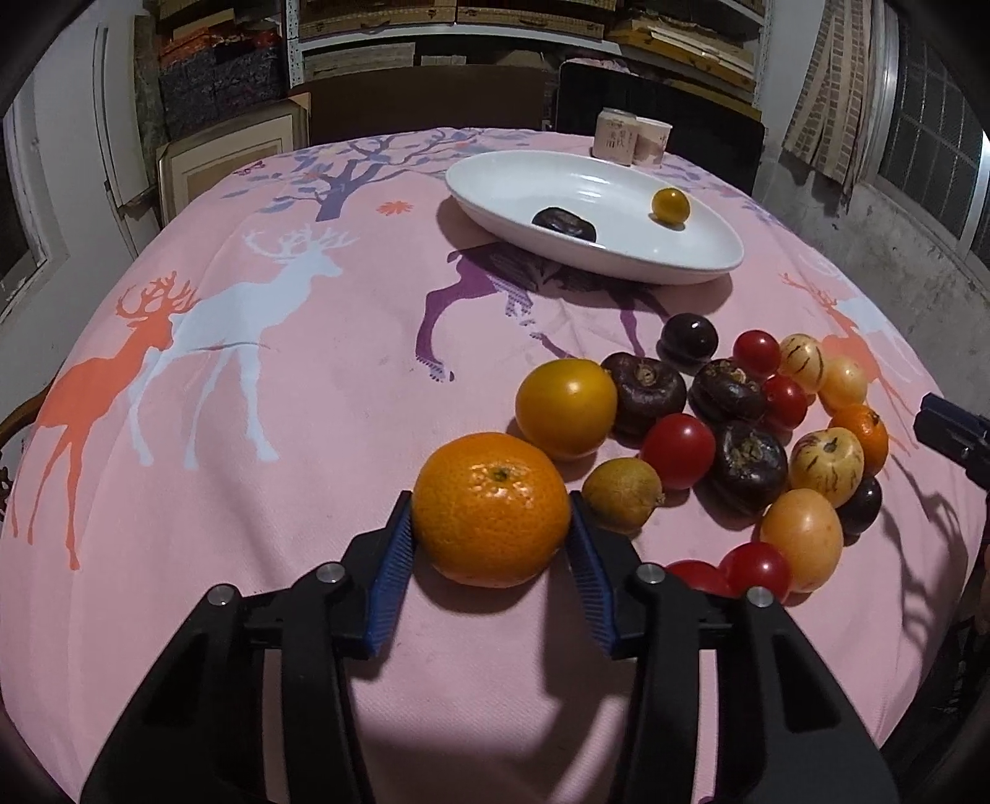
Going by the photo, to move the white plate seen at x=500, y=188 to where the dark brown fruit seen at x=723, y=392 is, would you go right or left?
Right.
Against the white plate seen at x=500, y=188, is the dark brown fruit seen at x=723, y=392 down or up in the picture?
Down.
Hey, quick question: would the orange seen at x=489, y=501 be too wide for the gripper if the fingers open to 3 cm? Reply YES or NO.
YES.
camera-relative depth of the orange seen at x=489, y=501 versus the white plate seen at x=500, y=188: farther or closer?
Closer.
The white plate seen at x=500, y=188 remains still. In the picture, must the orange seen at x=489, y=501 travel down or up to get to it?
Up.
